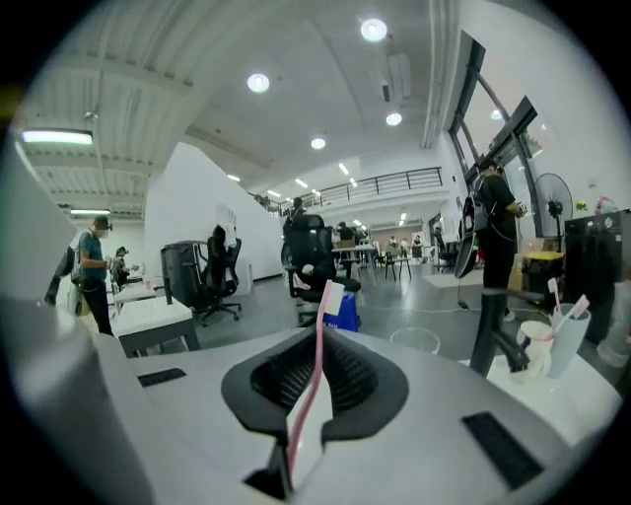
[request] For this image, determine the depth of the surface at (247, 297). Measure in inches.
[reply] 107.3 in
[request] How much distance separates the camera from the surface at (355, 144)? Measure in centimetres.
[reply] 567.3 cm
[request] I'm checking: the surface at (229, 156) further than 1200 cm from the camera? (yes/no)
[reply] no
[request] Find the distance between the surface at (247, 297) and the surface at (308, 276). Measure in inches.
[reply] 82.1 in
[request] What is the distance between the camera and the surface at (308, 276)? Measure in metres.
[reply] 1.247 m
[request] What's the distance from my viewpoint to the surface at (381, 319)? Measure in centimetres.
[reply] 145.4 cm
